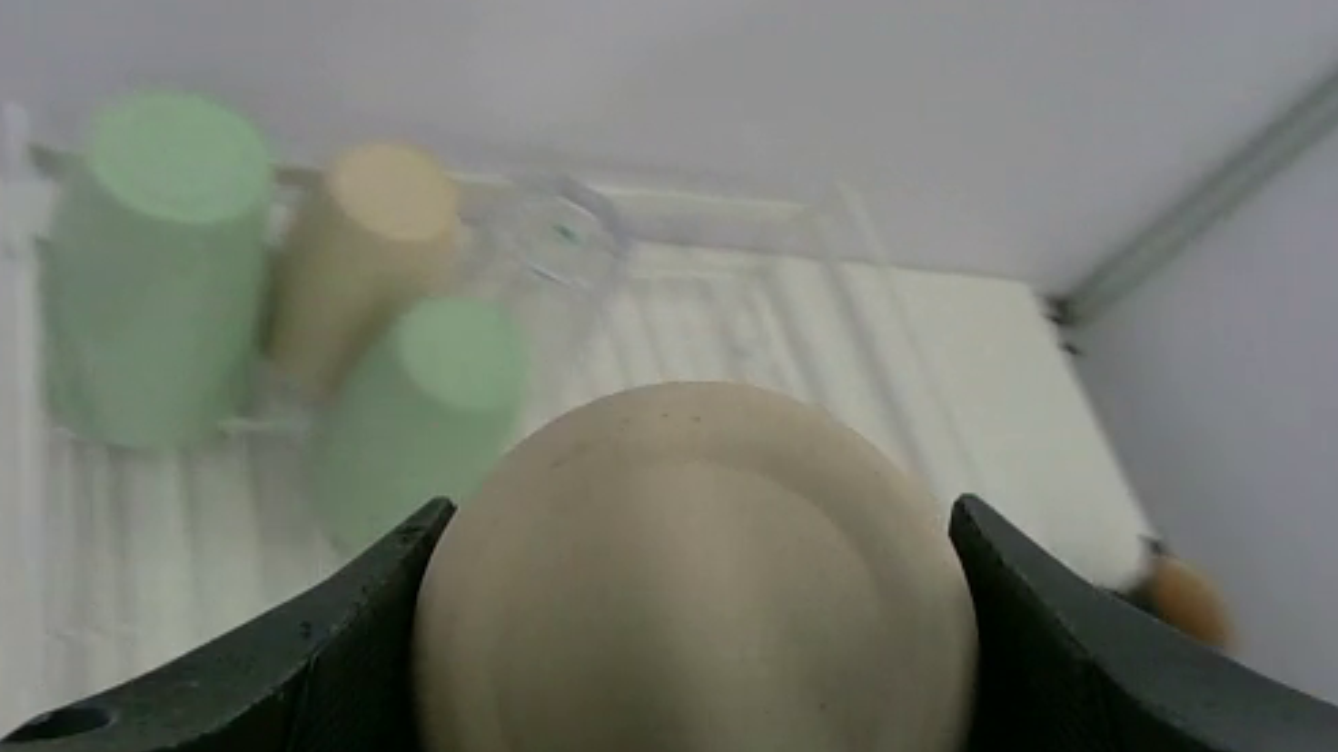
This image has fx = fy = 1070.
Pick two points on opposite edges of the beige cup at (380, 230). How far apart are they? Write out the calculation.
Real span ~ 10.9 cm
Edges: (267, 344), (442, 169)
Span in pixels = sqrt((442 - 267)**2 + (344 - 169)**2) = 247 px
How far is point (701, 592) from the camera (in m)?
0.11
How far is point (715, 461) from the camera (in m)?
0.11
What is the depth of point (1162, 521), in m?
0.87
